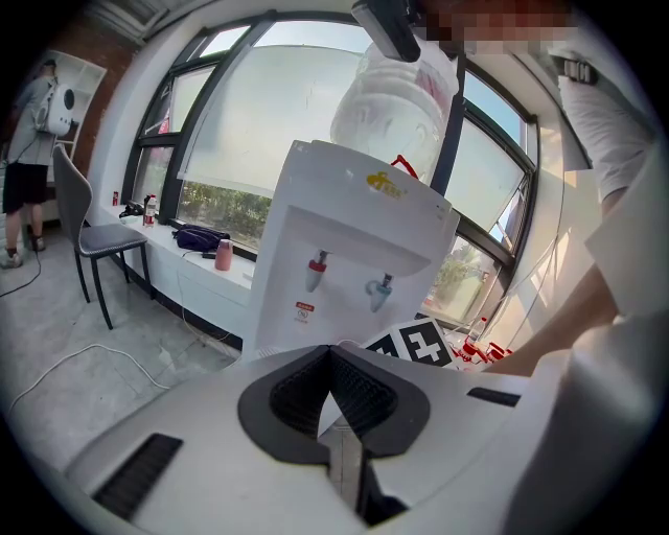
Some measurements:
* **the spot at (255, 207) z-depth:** 89cm
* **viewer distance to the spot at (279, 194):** 21cm
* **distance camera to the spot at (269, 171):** 82cm
